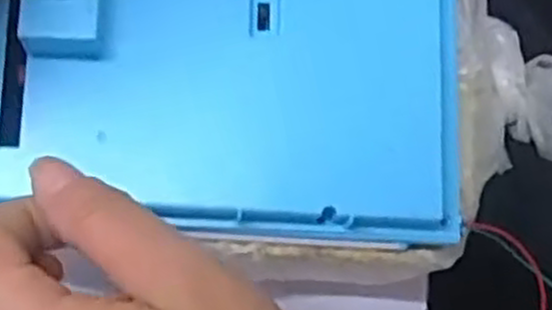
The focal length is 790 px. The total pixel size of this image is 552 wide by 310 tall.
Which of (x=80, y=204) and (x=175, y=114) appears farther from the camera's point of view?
(x=175, y=114)

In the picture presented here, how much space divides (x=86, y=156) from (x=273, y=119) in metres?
0.060

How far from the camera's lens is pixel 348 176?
0.817 ft

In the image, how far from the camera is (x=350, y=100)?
255mm

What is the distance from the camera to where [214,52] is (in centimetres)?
25.4

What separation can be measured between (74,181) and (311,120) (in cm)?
7.9

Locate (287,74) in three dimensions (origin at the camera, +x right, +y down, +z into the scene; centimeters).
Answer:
(0.3, -2.5, 25.5)

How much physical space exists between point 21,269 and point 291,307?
0.432 ft

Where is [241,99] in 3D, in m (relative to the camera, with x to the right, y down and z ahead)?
(-0.011, -0.018, 0.252)

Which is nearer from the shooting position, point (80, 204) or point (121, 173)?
point (80, 204)

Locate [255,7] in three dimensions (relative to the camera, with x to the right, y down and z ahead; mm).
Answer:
(-7, -48, 259)

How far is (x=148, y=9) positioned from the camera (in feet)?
0.829

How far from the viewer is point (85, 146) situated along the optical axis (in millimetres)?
242

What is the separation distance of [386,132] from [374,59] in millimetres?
24

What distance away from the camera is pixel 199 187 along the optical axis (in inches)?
9.61

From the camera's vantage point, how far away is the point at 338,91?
255 mm

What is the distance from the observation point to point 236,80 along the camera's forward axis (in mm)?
253

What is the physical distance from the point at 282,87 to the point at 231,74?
1.6cm

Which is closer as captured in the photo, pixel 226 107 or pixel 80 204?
pixel 80 204

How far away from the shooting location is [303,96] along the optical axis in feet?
0.834

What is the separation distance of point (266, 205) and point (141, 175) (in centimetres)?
4.0
